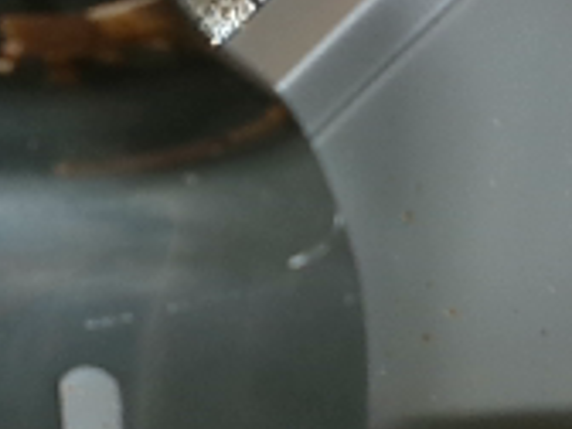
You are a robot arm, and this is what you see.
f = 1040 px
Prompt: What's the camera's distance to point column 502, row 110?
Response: Around 15 centimetres.

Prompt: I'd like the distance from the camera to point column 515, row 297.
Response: Close to 16 centimetres.

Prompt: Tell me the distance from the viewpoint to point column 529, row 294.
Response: Approximately 16 centimetres.

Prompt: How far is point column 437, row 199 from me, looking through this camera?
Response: Its depth is about 16 centimetres.

